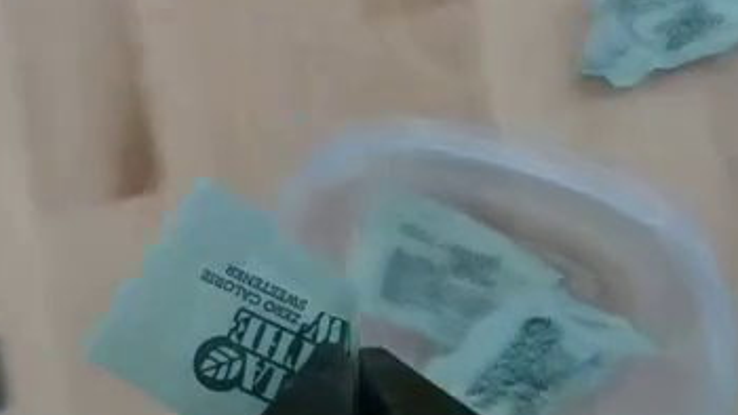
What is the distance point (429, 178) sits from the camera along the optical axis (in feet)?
0.59

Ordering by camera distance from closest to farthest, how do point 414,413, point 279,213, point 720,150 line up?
1. point 414,413
2. point 720,150
3. point 279,213

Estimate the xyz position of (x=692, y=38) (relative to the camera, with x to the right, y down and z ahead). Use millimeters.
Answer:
(71, -37, 165)

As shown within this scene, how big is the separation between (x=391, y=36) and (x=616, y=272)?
0.264ft

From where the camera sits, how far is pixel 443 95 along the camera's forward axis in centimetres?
17.9

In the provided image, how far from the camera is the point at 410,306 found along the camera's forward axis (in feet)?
0.57

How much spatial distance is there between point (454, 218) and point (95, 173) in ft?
0.35

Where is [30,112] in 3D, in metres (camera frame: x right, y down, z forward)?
(-0.107, -0.030, 0.207)

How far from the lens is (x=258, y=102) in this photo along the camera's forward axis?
0.623 ft

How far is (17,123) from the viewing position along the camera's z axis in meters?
0.21

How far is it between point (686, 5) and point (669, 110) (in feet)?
0.08

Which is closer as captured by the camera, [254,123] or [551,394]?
[551,394]

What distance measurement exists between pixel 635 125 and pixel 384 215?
6.2 cm

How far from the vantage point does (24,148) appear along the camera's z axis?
20.8 cm

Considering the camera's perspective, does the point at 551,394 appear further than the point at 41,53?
No

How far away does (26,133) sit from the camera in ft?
0.68

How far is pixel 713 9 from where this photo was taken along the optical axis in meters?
0.16

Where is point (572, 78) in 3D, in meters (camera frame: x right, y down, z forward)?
(0.047, -0.030, 0.172)

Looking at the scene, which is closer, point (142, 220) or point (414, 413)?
point (414, 413)

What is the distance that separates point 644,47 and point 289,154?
8.9 cm

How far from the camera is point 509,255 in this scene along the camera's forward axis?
0.574ft

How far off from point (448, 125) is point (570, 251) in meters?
0.04

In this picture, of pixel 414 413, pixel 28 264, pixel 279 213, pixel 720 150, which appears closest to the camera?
pixel 414 413
